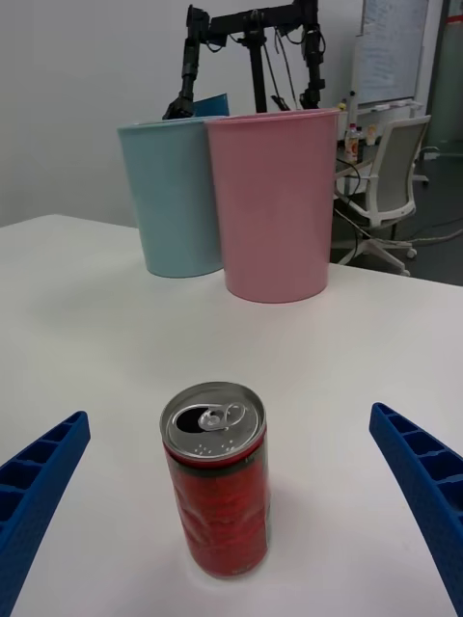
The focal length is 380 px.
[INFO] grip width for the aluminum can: 49 mm
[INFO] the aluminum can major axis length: 110 mm
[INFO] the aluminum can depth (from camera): 170 mm
